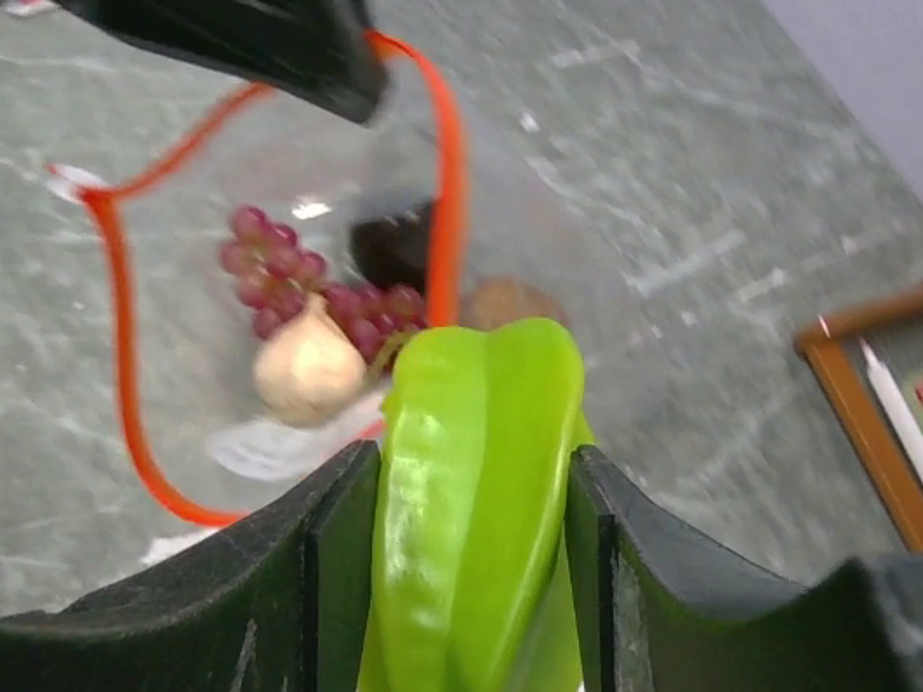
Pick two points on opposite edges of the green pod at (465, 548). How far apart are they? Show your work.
Real span ≈ 3.3 cm
Opposite edges: (374, 545), (563, 552)
Span in the image = √((563 - 374)² + (552 - 545)²) = 189 px
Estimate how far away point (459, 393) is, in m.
0.148
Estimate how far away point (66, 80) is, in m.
0.475
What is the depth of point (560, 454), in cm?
13.5
